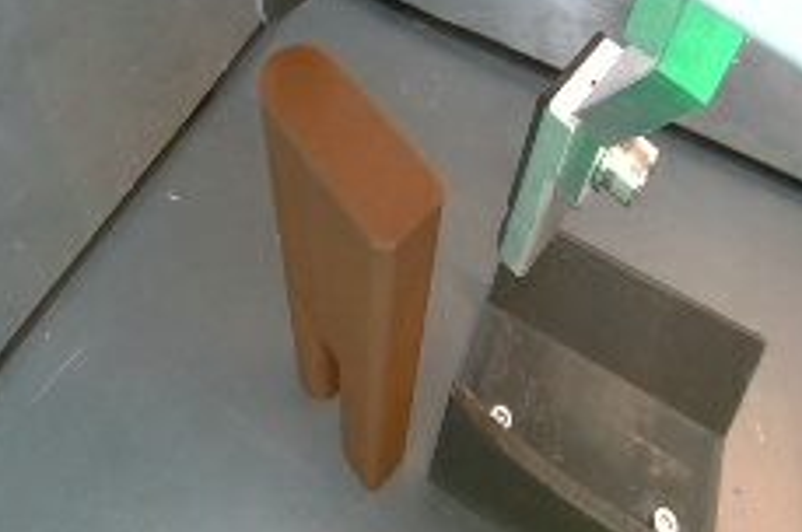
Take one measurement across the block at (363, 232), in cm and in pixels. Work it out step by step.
Actual size ≈ 14.6 cm
Endpoints: (340, 72), (397, 463)
Apparent size = √((397 − 340)² + (463 − 72)²) = 395 px
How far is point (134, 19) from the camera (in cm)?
33.1
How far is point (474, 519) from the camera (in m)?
0.247
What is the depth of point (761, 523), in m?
0.246
